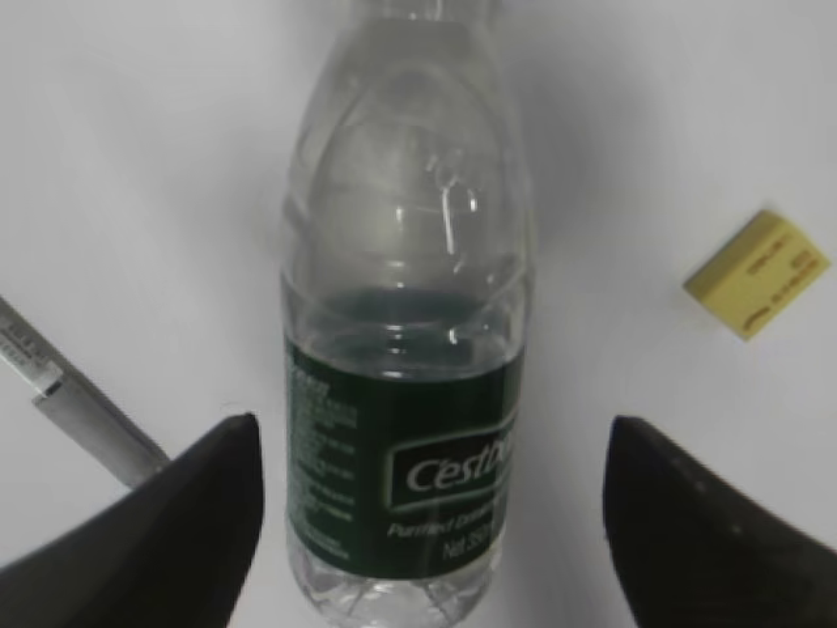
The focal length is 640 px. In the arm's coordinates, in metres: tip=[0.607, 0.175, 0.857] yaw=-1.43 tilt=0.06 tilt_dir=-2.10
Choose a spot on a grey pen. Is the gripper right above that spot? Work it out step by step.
Grey pen: pixel (68, 399)
Where the gripper would land: (428, 415)
Gap right in the image ~ -0.103 m
Gap up in the image ~ -0.026 m (measured in the arm's xy plane; from this camera angle, the point appears above the landing spot)
Image right, in the arm's axes = (cos(yaw), sin(yaw)) = (cos(-1.43), sin(-1.43)) = (0.140, -0.990)
Image up, in the arm's axes = (-sin(yaw), cos(yaw)) = (0.990, 0.140)
Move = gap right * image right + gap up * image up = -0.103 * (0.140, -0.990) + (-0.026) * (0.990, 0.140) = (-0.040, 0.098) m
Target = tip + move = (0.607, 0.175) + (-0.040, 0.098) = (0.567, 0.273) m
Distance to move = sqrt((-0.040)**2 + 0.098**2) = 0.106 m
Lined up (within 0.02 m)? 0.106 >= 0.02, so no
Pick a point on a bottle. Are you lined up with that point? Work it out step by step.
Bottle: pixel (408, 228)
Where the gripper would land: (428, 415)
Gap right in the image ~ -0.003 m
Gap up in the image ~ 0.025 m
Image right, in the arm's axes = (cos(yaw), sin(yaw)) = (cos(-1.43), sin(-1.43)) = (0.140, -0.990)
Image up, in the arm's axes = (-sin(yaw), cos(yaw)) = (0.990, 0.140)
Move = gap right * image right + gap up * image up = -0.003 * (0.140, -0.990) + 0.025 * (0.990, 0.140) = (0.024, 0.006) m
Target = tip + move = (0.607, 0.175) + (0.024, 0.006) = (0.631, 0.181) m
Distance to move = sqrt(0.024**2 + 0.006**2) = 0.025 m
Lined up (within 0.02 m)? 0.025 >= 0.02, so no
